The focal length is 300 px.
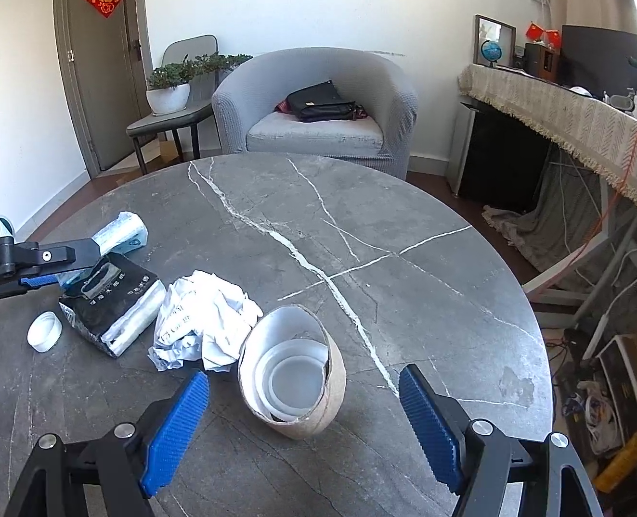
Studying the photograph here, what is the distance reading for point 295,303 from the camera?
0.564 ft

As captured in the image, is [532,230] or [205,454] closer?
[205,454]

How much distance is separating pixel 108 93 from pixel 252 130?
1913 millimetres

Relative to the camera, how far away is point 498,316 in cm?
16.2

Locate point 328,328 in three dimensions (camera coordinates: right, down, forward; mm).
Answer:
(6, 38, 157)

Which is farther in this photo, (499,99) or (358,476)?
(499,99)

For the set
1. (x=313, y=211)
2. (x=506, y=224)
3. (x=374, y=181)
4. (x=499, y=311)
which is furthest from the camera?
(x=506, y=224)

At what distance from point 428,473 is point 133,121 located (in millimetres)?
2976

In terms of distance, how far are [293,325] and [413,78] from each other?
5.191 ft

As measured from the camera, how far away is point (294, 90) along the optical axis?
1.256 metres

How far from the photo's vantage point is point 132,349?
0.142m

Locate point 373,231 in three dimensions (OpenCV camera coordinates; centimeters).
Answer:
(4.3, -2.1, 22.8)

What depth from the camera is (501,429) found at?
0.350 feet

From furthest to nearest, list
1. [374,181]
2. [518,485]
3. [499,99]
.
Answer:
[499,99] > [374,181] > [518,485]

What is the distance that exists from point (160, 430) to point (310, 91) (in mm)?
1401

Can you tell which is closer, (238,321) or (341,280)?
(238,321)

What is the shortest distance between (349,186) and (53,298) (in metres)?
0.293

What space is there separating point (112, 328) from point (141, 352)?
0.87 inches

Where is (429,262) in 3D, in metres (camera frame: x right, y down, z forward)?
(0.079, 0.002, 0.201)

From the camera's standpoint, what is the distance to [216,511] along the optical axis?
0.268 feet

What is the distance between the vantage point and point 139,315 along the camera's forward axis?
0.486 ft

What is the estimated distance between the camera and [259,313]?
0.139 m

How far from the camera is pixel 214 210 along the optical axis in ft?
0.839
